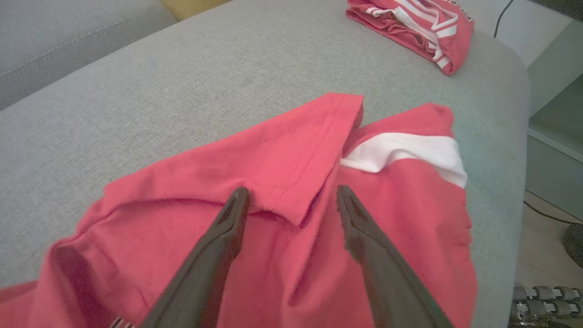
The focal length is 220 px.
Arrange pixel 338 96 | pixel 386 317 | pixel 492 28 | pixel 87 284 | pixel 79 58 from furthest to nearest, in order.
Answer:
pixel 492 28, pixel 79 58, pixel 338 96, pixel 87 284, pixel 386 317

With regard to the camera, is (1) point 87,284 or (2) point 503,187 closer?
(1) point 87,284

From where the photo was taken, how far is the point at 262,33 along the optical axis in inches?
10.95

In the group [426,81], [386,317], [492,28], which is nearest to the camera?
[386,317]

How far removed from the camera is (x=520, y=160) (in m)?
0.230

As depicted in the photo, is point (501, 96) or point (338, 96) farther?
point (501, 96)

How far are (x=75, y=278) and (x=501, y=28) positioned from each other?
1.001 m

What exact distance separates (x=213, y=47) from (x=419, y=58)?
260 mm

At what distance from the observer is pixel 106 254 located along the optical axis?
8.5cm

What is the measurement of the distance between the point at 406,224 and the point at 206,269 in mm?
97

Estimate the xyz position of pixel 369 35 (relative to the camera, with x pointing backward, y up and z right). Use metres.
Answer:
(-0.300, 0.190, 0.107)

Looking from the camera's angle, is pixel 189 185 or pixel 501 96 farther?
pixel 501 96

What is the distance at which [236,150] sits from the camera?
0.118 meters

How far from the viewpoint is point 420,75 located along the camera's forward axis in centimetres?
26.3

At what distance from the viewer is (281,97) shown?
0.689 ft

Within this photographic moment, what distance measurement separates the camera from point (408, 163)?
0.396 feet

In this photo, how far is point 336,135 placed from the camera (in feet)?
0.426

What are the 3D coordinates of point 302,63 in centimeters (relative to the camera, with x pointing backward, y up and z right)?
(-24.5, 12.3, 1.2)

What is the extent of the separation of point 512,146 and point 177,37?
1.359 feet

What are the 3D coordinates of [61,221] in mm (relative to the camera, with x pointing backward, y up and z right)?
(-135, -30, -147)

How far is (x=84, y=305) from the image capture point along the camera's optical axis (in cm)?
8.2

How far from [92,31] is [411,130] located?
509 millimetres

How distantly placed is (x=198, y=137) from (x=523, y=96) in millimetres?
432
